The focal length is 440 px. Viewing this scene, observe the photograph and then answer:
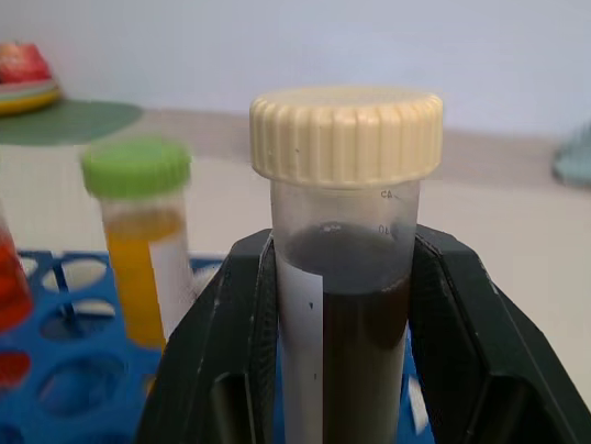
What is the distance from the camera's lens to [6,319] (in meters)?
0.170

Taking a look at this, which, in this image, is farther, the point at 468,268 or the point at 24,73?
the point at 24,73

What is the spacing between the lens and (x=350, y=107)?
0.216 ft

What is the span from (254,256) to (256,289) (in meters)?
0.011

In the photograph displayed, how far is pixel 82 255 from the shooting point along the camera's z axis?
21.5 centimetres

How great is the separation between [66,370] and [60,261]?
70 mm

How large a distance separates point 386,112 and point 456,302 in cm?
3.1

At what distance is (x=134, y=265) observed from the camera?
0.511 feet

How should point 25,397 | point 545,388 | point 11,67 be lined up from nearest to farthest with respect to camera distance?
point 545,388 → point 25,397 → point 11,67

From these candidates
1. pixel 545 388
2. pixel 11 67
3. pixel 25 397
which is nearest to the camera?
pixel 545 388

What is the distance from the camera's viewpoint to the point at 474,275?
2.84 inches

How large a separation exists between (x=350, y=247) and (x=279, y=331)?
2.8 cm

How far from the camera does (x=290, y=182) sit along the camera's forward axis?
7.1cm

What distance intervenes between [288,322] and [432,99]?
4.9 centimetres

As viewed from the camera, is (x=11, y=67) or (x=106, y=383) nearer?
(x=106, y=383)

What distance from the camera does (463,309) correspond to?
0.065 meters

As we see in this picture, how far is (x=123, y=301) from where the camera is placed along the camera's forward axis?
166 millimetres

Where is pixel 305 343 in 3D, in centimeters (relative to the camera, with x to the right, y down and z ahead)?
(0.2, 2.3, 8.4)

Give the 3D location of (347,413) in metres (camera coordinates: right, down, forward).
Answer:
(0.010, 0.038, 0.087)

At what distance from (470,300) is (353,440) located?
1.68 inches

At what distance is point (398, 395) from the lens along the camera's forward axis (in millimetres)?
94

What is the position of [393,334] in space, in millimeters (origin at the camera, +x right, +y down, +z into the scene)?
(19, 22, 84)

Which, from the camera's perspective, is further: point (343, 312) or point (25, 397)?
point (25, 397)
